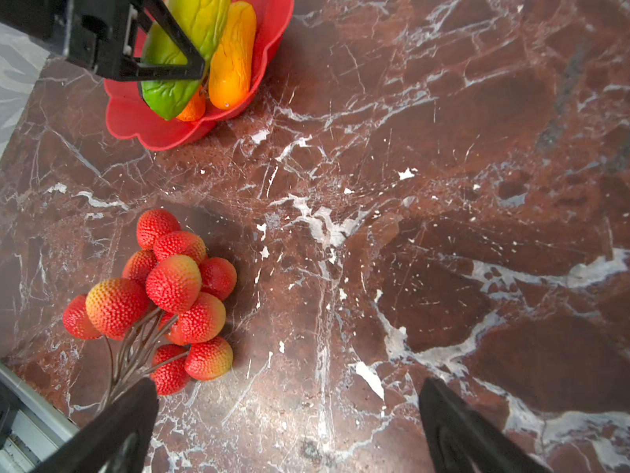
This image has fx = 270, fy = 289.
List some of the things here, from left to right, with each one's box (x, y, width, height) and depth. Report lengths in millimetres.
1. red lychee bunch: [63, 209, 174, 186]; 184 mm
2. red bowl: [104, 0, 190, 151]; 325 mm
3. green pepper: [141, 0, 89, 120]; 221 mm

